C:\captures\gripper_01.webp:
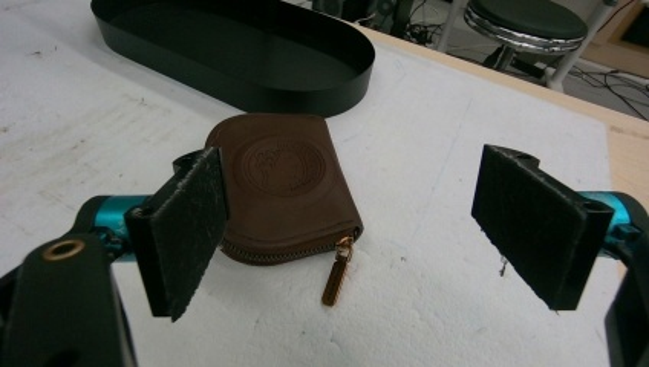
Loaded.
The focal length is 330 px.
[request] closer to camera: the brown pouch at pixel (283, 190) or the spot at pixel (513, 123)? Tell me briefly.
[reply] the brown pouch at pixel (283, 190)
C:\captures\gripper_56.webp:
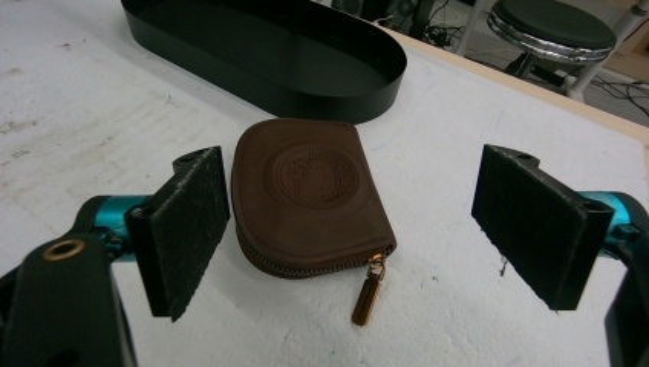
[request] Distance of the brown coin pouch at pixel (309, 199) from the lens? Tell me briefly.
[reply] I'd say 181mm.
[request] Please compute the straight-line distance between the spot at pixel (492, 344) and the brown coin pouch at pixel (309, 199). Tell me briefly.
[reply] Roughly 119mm in a straight line.
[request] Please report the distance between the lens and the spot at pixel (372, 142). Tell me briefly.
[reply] The depth is 262mm.
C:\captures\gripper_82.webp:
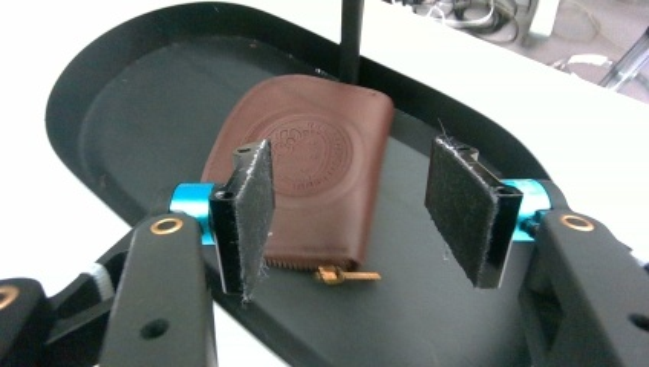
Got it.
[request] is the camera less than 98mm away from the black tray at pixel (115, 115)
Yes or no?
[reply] No.
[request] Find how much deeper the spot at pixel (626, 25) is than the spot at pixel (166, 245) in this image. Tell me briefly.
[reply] Depth difference is 1153mm.
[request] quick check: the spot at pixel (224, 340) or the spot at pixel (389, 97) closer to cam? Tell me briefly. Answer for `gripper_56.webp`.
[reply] The closer one is the spot at pixel (224, 340).
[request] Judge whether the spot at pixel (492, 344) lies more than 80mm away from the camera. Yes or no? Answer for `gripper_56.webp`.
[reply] Yes.
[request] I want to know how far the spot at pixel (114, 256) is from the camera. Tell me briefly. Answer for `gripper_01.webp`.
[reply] The depth is 78mm.
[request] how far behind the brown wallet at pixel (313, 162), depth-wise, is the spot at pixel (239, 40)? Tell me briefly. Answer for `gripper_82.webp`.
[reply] 89mm, approximately.
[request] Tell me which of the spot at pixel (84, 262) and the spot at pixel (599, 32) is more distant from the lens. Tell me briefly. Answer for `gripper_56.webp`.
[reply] The spot at pixel (599, 32) is further.
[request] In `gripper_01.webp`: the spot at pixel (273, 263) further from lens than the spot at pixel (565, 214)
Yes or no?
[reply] Yes.
